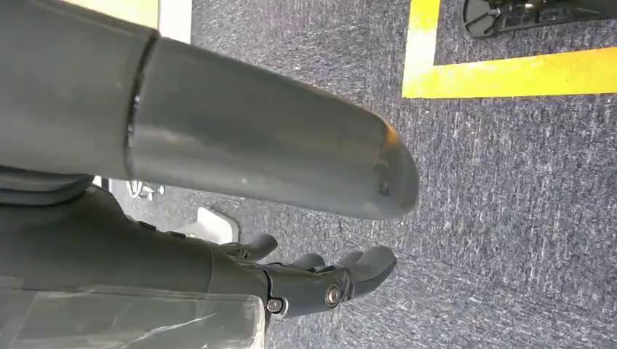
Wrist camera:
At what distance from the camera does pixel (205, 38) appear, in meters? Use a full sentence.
The z-distance from the camera to pixel (205, 38) is 1.33 m.

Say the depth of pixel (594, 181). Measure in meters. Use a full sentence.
Pixel (594, 181) sits 0.49 m from the camera.

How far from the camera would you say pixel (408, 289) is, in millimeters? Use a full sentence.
Pixel (408, 289) appears at a camera distance of 739 mm.

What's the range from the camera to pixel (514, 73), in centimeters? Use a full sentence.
From where the picture was taken, pixel (514, 73) is about 56 cm away.

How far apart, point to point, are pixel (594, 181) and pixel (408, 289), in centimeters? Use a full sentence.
The segment joining pixel (594, 181) and pixel (408, 289) has a length of 42 cm.

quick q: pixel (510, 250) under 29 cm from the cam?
no

